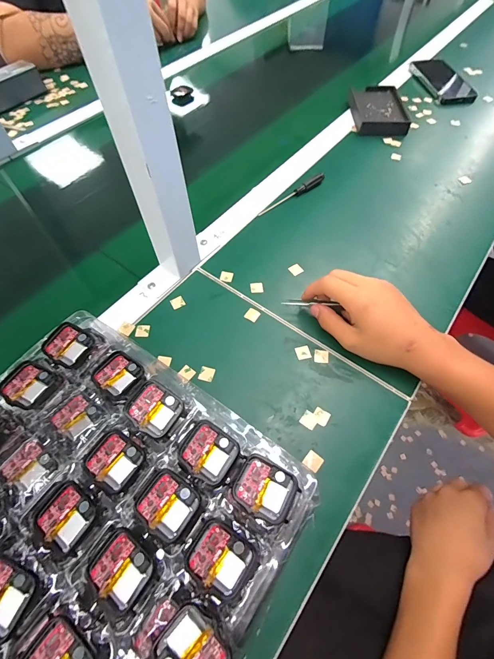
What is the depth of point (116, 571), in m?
0.213
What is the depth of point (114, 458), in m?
0.250
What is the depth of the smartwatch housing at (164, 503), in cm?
23.3
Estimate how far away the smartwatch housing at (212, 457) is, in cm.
25.1
